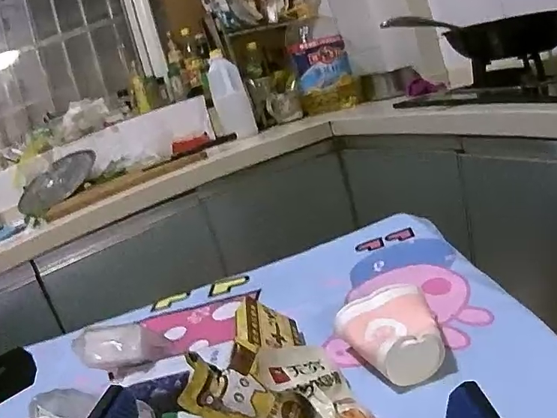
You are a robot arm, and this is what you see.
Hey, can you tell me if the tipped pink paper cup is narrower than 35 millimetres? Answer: no
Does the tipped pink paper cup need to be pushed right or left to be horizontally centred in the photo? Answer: left
